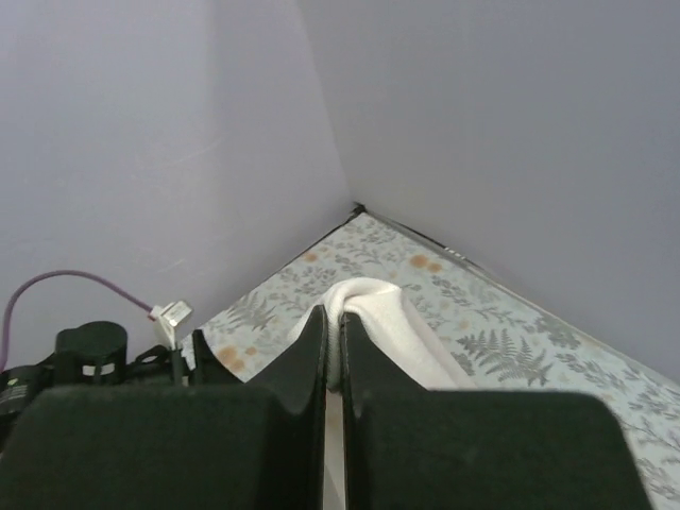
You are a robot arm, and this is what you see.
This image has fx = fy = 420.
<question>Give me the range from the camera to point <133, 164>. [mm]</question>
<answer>736</answer>
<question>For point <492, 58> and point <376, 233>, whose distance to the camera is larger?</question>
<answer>point <376, 233></answer>
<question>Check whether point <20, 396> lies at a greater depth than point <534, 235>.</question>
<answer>No</answer>
